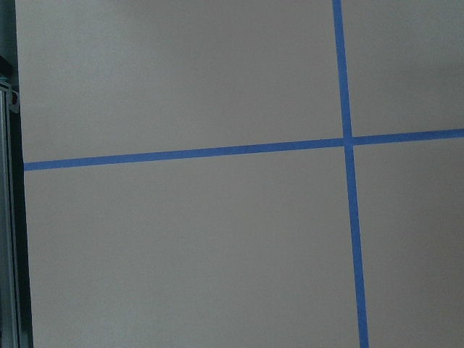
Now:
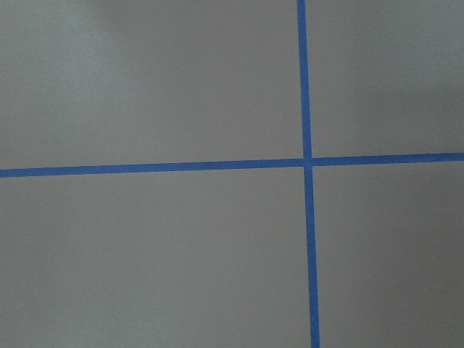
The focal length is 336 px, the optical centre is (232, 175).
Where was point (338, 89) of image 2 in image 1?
[377, 65]
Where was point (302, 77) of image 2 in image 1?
[339, 54]
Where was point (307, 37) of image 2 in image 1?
[342, 12]
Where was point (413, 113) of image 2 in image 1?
[455, 87]
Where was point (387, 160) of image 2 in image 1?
[429, 136]
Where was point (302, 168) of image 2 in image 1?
[343, 148]
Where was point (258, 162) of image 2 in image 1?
[297, 143]
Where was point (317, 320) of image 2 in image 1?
[363, 299]
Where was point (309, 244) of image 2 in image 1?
[352, 225]
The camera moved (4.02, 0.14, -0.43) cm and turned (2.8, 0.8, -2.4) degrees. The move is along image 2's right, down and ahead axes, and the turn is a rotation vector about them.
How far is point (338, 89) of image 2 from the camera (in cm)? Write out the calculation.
Same point in image 1: (377, 65)
Lens distortion: small
With the camera's turn undone = (377, 65) rotated by (-2.8, -0.8, 2.4) degrees = (374, 89)
Parallax in x = 374 - 338 = 36 px
Pixels from centre = 374 - 232 = 142 px
Depth = (focal length · move right - pixels from centre · move ahead) / parallax = (336 · 4.02 - 142 · (-0.43)) / 36 = (1350.72 - (-61.06)) / 36 = 1411.78 / 36 = 39.2 cm
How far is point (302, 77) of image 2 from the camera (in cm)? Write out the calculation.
Same point in image 1: (339, 54)
Lens distortion: small
With the camera's turn undone = (339, 54) rotated by (-2.8, -0.8, 2.4) degrees = (337, 77)
Parallax in x = 337 - 302 = 35 px
Pixels from centre = 337 - 232 = 105 px
Depth = (focal length · move right - pixels from centre · move ahead) / parallax = (336 · 4.02 - 105 · (-0.43)) / 35 = (1350.72 - (-45.15)) / 35 = 1395.87 / 35 = 39.9 cm
